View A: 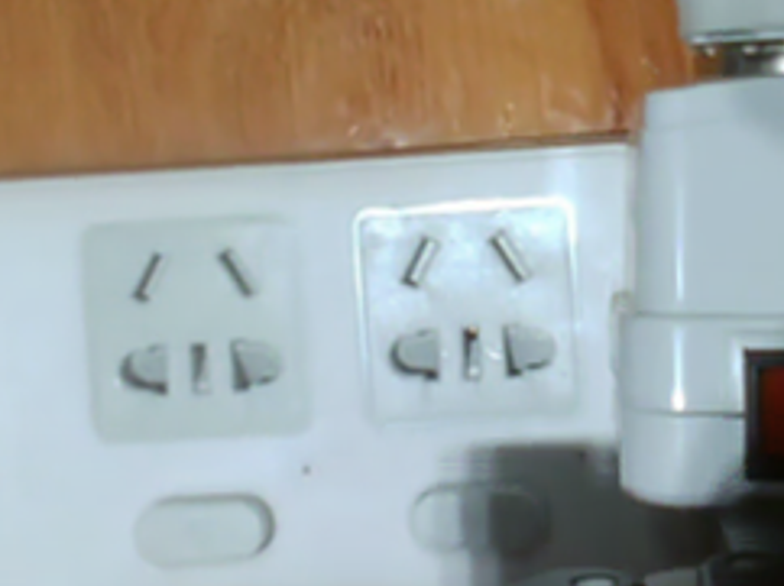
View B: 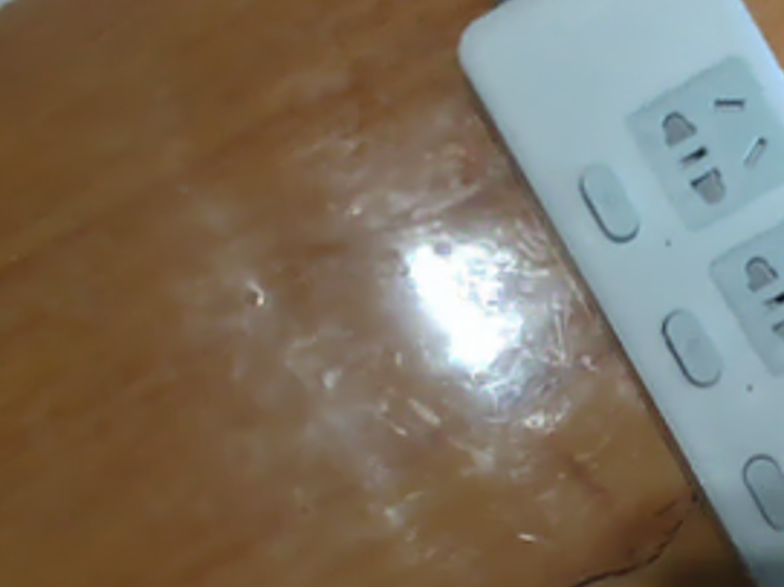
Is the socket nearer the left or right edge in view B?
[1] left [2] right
[2]
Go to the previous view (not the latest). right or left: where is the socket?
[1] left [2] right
[1]
